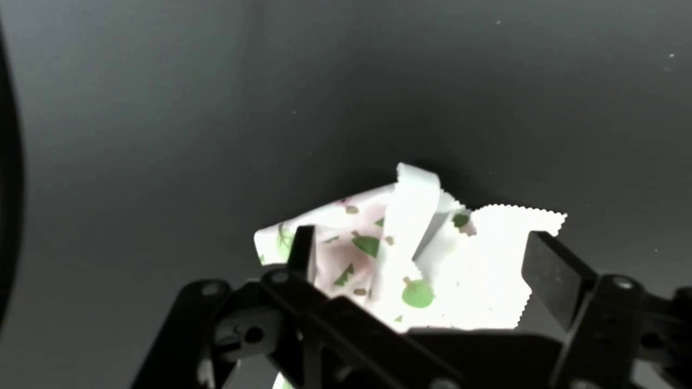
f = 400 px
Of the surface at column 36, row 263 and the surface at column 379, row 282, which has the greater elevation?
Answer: Of the surface at column 36, row 263 and the surface at column 379, row 282, the surface at column 379, row 282 is higher.
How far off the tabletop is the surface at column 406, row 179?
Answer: Measured up from the tabletop, the surface at column 406, row 179 is at 17 millimeters.
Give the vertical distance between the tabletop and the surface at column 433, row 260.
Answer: Relative to the tabletop, the height of the surface at column 433, row 260 is 18 millimeters.
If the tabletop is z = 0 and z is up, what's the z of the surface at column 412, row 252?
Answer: Measured up from the tabletop, the surface at column 412, row 252 is at 21 millimeters.
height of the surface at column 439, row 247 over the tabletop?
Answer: Relative to the tabletop, the height of the surface at column 439, row 247 is 15 millimeters.
